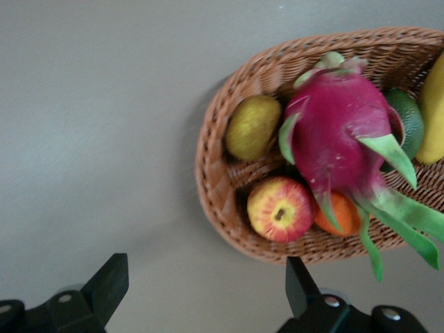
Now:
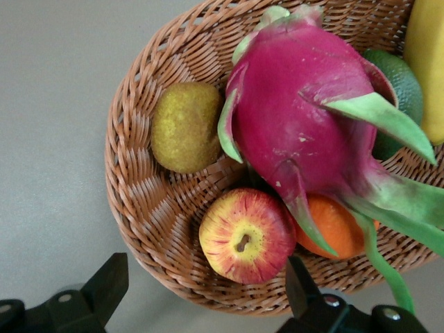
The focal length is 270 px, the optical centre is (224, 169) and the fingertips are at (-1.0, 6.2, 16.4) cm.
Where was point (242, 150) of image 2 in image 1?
[295, 155]
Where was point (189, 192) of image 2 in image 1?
[239, 171]
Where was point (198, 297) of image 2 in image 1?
[242, 246]
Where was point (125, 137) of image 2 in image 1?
[216, 131]
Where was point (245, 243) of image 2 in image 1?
[281, 215]
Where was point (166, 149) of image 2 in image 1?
[239, 144]
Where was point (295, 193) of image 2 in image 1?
[324, 189]
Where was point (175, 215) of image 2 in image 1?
[229, 186]
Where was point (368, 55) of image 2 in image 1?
[392, 95]
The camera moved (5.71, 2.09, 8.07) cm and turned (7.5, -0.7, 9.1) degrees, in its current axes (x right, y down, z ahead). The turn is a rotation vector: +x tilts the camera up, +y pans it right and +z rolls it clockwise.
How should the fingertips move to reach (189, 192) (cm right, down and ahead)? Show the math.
Match in image 1: (239, 171)
Lens distortion: small
With the camera's turn undone = (239, 171) rotated by (-7.5, 0.7, -9.1) degrees = (245, 204)
Shift in x = 245 − 189 = 56 px
Pixels from centre = 245 − 224 = 21 px
Depth = (focal length × move right − pixels from centre × move ahead) ÷ shift = (270 × 5.71 − 21 × 8.07) ÷ 56 = (1541.7 − 169.47) ÷ 56 = 1372.23 ÷ 56 = 24.5 cm
Right of the camera = (x − centre x) × depth ÷ focal length = (189 − 224) × 24.5 ÷ 270 = -3.2 cm
Down from the camera = (y − centre y) × depth ÷ focal length = (192 − 169) × 24.5 ÷ 270 = 2.1 cm
Offset = (right, down, depth) − fingertips = (-3.2, 2.1, 24.5) − (-1.0, 6.2, 16.4) = (-2.2, -4.1, 8.1) cm
Between the fingers? no
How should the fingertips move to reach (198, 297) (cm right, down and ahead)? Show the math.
Match in image 1: (242, 246)
Lens distortion: small
With the camera's turn undone = (242, 246) rotated by (-7.5, 0.7, -9.1) degrees = (262, 282)
Shift in x = 262 − 198 = 64 px
Pixels from centre = 262 − 224 = 38 px
Depth = (focal length × move right − pixels from centre × move ahead) ÷ shift = (270 × 5.71 − 38 × 8.07) ÷ 64 = (1541.7 − 306.66) ÷ 64 = 1235.04 ÷ 64 = 19.3 cm
Right of the camera = (x − centre x) × depth ÷ focal length = (198 − 224) × 19.3 ÷ 270 = -1.9 cm
Down from the camera = (y − centre y) × depth ÷ focal length = (297 − 169) × 19.3 ÷ 270 = 9.1 cm
Offset = (right, down, depth) − fingertips = (-1.9, 9.1, 19.3) − (-1.0, 6.2, 16.4) = (-0.9, 2.9, 2.9) cm
Between the fingers? no
